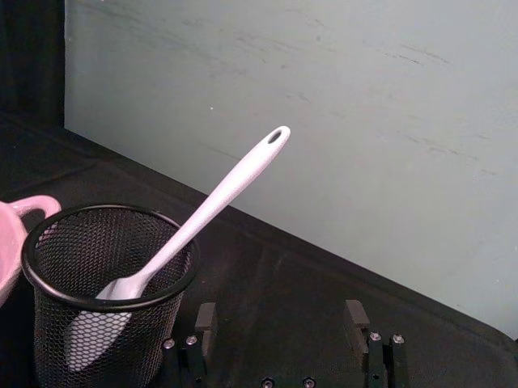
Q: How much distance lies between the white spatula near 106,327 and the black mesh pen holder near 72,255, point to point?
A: Taking depth into account, the white spatula near 106,327 and the black mesh pen holder near 72,255 are 6.7 centimetres apart.
